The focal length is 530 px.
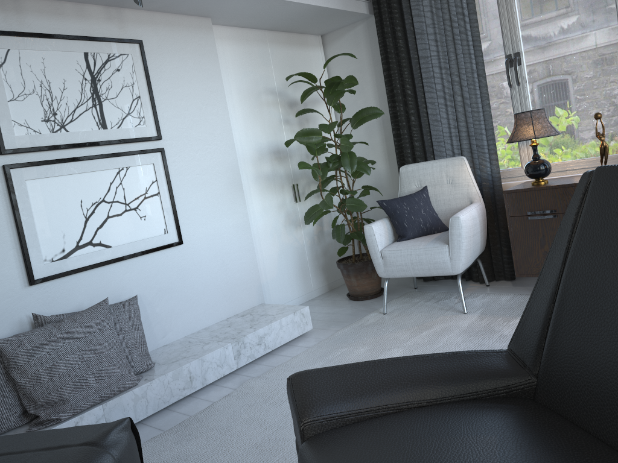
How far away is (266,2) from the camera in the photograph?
3.06 m

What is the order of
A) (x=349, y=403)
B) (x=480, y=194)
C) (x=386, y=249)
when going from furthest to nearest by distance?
1. (x=480, y=194)
2. (x=386, y=249)
3. (x=349, y=403)

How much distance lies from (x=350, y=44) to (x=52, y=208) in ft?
8.03

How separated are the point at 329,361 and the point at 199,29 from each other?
1.98 m

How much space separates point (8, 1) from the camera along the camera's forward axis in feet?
7.62

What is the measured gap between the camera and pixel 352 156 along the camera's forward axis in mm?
3303

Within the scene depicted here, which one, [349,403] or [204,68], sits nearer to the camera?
[349,403]

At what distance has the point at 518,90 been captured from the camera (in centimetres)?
321

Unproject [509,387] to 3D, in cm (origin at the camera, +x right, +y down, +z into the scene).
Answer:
(44, 39, 117)

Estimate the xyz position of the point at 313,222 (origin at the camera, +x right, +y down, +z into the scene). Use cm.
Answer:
(3, 8, 354)

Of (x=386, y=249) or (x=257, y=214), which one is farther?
(x=257, y=214)

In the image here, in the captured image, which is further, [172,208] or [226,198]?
[226,198]

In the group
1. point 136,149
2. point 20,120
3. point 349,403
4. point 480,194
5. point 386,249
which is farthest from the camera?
point 480,194

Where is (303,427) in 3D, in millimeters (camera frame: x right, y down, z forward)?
(-11, 466, 1148)

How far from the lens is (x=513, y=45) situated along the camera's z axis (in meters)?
3.18

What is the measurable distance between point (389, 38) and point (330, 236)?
1.45 meters

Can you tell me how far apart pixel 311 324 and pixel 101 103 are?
5.28 ft

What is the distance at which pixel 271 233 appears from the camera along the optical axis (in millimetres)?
3525

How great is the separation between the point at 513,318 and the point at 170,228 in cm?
181

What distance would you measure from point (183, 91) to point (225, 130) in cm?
34

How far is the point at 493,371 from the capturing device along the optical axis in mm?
1193

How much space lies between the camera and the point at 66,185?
2.43 metres

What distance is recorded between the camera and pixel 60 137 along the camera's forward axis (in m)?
2.42
